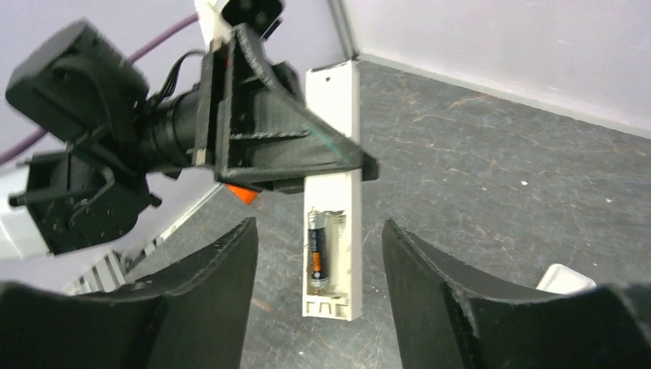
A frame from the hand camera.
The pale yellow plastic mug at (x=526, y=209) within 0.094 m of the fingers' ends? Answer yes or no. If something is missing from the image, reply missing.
missing
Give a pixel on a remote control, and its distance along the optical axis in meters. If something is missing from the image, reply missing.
(x=347, y=231), 0.18 m
